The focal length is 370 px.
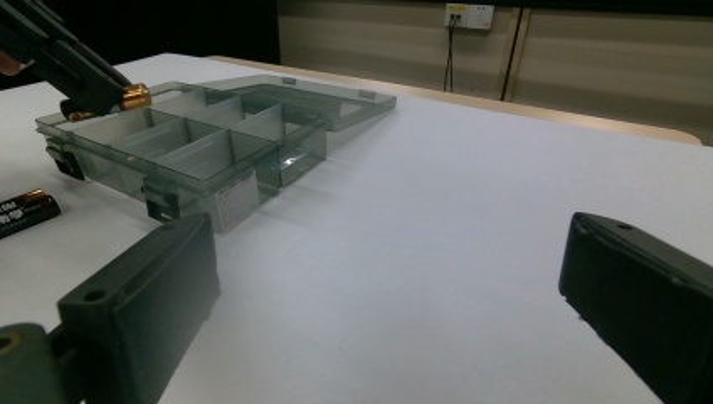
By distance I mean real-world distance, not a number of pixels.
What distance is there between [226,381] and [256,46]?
1340mm

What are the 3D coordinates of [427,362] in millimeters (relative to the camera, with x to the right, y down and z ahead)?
(32, 70, 159)

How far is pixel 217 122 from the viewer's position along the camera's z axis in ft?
1.050

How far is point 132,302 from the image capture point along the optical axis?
60mm

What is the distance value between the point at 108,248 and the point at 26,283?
0.041 metres

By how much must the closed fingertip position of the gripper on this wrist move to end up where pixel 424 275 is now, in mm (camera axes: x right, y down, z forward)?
(29, 34, 91)

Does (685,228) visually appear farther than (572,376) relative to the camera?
Yes

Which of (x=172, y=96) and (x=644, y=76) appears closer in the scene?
(x=172, y=96)

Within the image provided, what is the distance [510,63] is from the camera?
1.374 meters

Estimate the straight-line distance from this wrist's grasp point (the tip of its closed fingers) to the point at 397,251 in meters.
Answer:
0.110

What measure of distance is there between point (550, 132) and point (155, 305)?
385 mm

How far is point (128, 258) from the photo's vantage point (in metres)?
0.070

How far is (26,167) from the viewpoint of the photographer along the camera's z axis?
310mm

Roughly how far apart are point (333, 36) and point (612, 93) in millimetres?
1111

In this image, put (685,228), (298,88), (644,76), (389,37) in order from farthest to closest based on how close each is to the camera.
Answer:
(389,37) > (644,76) > (298,88) > (685,228)

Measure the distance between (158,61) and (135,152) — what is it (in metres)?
0.438

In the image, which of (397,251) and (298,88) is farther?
(298,88)

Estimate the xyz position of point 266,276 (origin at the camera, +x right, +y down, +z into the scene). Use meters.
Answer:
(-0.050, 0.042, 0.204)

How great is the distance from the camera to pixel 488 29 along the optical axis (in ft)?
4.404

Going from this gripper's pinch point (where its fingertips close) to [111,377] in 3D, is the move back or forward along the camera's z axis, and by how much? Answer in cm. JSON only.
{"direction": "back", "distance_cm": 5.3}

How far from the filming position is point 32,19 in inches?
8.31

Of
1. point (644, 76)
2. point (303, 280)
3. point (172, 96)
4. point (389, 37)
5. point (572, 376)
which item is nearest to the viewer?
point (572, 376)

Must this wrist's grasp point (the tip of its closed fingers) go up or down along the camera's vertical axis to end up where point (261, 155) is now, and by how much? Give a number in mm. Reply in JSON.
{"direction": "up", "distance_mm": 37}

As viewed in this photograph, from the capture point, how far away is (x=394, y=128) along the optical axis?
37.2 centimetres

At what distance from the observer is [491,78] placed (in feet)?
4.692

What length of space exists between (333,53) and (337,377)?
1668 millimetres

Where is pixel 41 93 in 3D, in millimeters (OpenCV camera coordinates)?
(-420, -144, 484)
